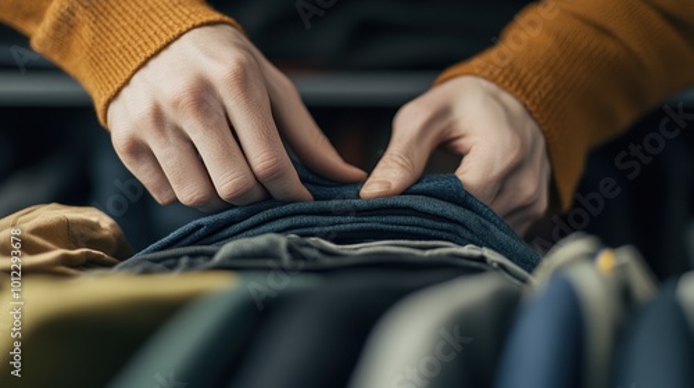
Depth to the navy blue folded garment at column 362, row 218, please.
~77.1 centimetres
